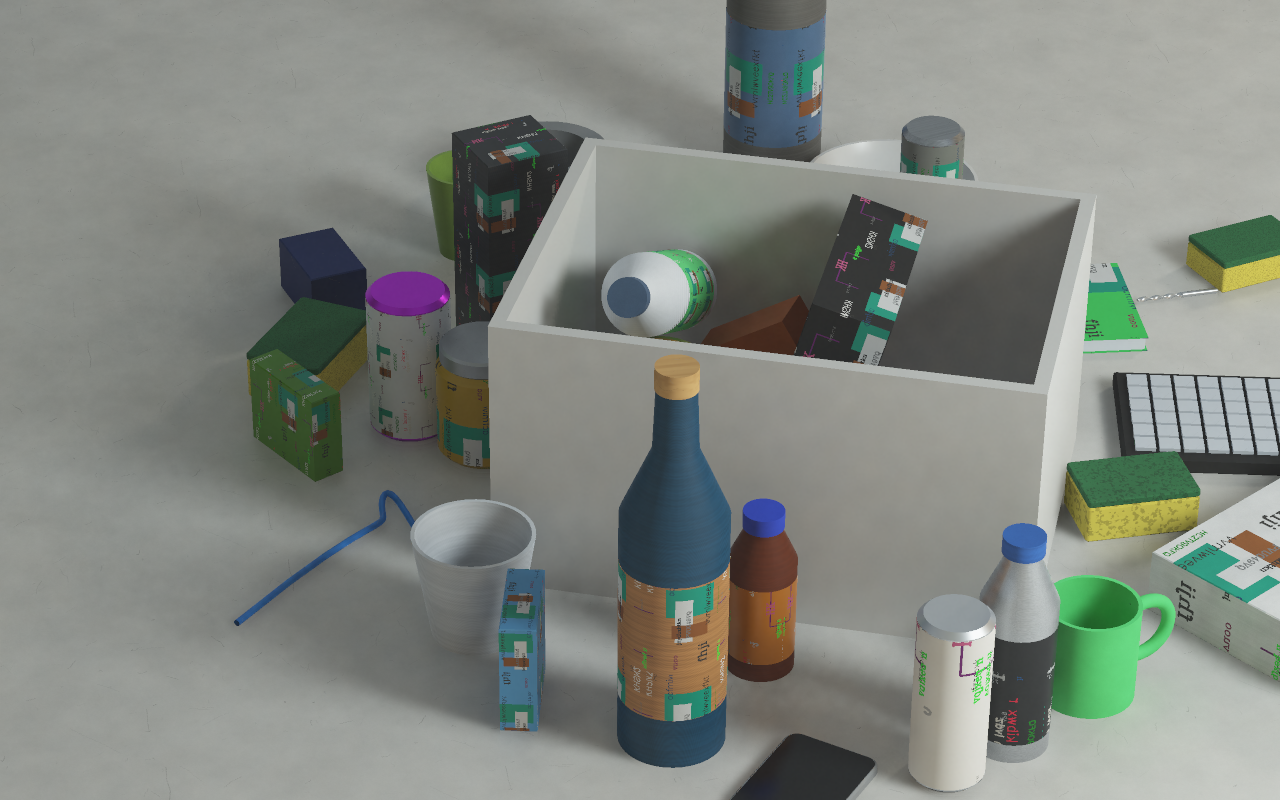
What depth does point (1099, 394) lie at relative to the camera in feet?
9.479

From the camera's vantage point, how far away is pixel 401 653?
8.452 feet

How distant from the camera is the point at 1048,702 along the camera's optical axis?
246.0cm

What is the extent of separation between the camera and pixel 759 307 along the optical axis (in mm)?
2821

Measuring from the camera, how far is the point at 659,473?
93.01 inches

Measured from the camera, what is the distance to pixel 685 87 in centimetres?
335.5

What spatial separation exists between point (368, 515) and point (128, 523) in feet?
0.598

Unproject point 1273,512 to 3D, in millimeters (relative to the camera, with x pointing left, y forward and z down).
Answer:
(-470, 2649, 84)

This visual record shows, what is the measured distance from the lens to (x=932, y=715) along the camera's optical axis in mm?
2408

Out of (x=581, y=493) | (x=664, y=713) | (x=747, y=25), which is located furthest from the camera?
(x=747, y=25)

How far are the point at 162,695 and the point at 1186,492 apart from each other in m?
0.783

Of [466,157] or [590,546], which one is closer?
[590,546]

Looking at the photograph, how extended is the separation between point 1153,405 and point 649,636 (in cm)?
61.6

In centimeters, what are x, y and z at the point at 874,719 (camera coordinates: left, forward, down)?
(-16.5, 251.3, 22.5)

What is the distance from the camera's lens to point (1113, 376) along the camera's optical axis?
9.493 ft

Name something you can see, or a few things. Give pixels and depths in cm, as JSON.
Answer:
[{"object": "block", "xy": [322, 269], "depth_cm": 295.7}, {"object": "sponge", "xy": [1131, 496], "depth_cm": 269.3}]

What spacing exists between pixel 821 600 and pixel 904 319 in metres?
0.299

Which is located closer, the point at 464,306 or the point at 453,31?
the point at 464,306
